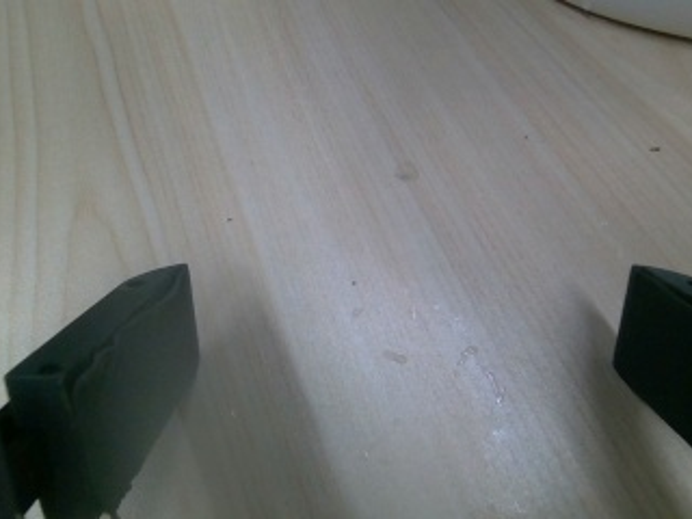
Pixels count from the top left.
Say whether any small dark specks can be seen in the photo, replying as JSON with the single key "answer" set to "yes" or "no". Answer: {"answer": "yes"}
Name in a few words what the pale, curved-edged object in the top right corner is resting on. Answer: A light wooden surface
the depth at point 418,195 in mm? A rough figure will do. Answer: Around 118 millimeters
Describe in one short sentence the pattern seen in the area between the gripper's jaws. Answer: It has a streaky, pale wood-grain pattern.
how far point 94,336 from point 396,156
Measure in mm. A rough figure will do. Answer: Around 85 millimeters
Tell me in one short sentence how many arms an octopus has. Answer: An octopus has eight arms.
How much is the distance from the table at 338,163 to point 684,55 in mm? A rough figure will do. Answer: Around 112 millimeters
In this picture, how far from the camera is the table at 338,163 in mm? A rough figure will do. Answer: Around 123 millimeters
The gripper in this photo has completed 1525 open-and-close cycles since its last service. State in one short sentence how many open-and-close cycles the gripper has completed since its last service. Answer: The gripper has completed 1525 cycles since its last service.
